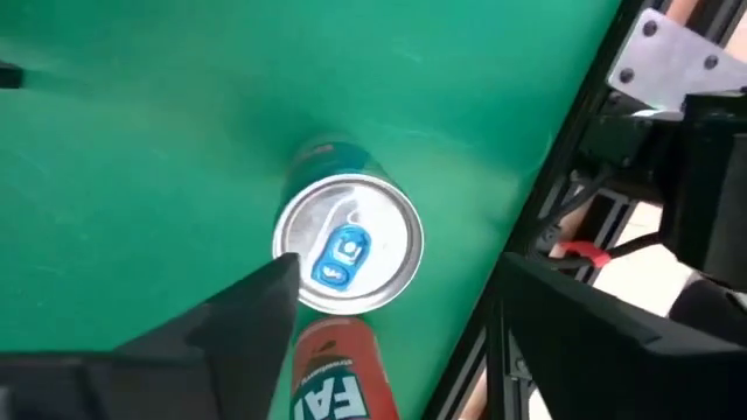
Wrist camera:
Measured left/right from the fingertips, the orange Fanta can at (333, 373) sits 0.034 metres left.
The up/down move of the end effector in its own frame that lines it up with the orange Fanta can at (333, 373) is 0.121 metres down.
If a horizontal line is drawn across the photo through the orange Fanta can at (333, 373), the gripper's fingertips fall above it.
